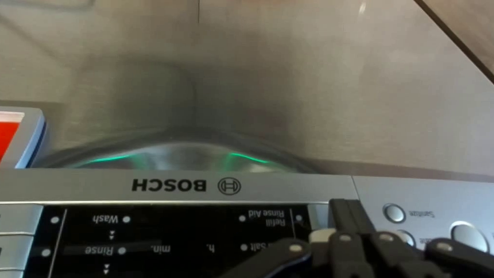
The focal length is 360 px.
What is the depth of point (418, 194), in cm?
20.9
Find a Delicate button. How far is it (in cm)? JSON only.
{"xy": [467, 234], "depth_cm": 19.7}
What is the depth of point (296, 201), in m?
0.186
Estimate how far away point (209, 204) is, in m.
0.173
